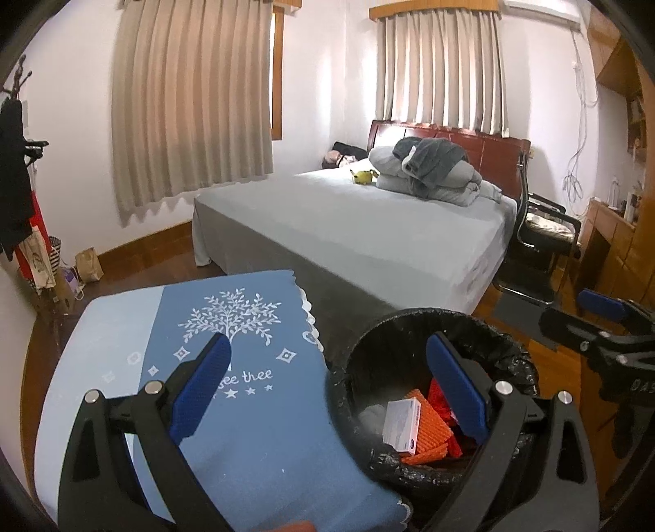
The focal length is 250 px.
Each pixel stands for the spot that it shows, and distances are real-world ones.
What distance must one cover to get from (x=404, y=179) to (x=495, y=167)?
107.5 cm

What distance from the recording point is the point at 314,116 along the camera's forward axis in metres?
2.595

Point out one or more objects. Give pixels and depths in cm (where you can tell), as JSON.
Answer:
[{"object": "white carton", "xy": [403, 426], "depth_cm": 33.7}, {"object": "grey bed", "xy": [360, 228], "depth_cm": 95.9}, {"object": "black chair", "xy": [544, 237], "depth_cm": 109.9}, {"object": "black liner", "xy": [508, 351], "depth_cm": 33.9}, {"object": "wooden desk", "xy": [614, 245]}]

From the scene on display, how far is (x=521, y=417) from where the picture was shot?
50 millimetres

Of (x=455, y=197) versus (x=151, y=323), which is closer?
(x=151, y=323)

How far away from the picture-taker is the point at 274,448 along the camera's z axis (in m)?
0.240

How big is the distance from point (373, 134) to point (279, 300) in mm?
2737

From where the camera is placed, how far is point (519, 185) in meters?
1.646

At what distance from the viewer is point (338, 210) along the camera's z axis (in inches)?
45.74

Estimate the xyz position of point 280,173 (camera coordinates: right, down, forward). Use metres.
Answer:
(-0.546, -1.035, 2.568)

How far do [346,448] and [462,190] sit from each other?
1546 millimetres

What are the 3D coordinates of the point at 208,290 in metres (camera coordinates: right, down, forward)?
(-0.274, 0.049, 0.516)

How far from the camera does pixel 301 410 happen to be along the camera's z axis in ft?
0.958

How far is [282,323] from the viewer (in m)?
0.441

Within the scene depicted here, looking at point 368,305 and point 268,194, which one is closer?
point 368,305

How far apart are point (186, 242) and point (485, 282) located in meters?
2.281

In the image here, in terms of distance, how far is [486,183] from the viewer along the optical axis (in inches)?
68.28

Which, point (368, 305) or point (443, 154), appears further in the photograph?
point (443, 154)
